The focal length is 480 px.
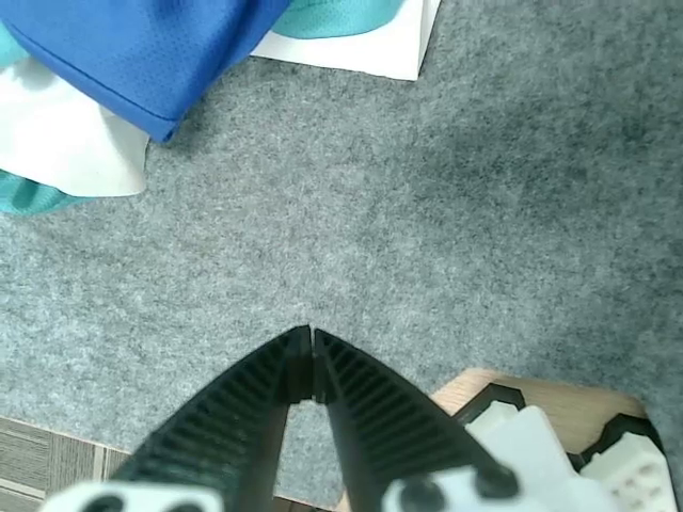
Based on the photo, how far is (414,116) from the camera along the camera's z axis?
0.613 ft

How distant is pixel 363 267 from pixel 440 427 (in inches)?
4.61

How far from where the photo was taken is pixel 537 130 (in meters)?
0.18

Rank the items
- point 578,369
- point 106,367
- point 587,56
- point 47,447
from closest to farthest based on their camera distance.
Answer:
1. point 587,56
2. point 578,369
3. point 106,367
4. point 47,447

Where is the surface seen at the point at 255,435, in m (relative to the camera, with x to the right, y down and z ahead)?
(-0.016, 0.033, 0.090)

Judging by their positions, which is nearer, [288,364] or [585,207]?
[288,364]

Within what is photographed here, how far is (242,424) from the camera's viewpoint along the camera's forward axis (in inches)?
3.66

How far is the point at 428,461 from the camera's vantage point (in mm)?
83

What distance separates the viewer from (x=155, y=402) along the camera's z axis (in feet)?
0.77

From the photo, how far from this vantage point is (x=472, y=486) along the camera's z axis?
2.87 inches

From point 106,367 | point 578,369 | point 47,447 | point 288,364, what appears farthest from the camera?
point 47,447

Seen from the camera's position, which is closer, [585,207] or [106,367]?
[585,207]

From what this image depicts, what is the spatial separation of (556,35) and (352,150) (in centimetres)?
8.4

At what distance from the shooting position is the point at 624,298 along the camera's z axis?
19.1cm

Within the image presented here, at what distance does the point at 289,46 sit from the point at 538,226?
11.7cm

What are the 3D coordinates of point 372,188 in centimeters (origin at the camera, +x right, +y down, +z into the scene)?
(1.4, -2.8, 19.5)

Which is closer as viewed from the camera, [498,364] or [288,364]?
[288,364]

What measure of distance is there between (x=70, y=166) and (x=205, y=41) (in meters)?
0.06

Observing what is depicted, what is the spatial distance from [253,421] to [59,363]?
18.9cm

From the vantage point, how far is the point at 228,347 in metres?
0.22

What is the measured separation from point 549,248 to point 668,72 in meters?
0.07

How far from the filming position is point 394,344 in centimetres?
20.9

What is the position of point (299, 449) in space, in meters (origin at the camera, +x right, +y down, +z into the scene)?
(-0.019, 0.092, 0.231)
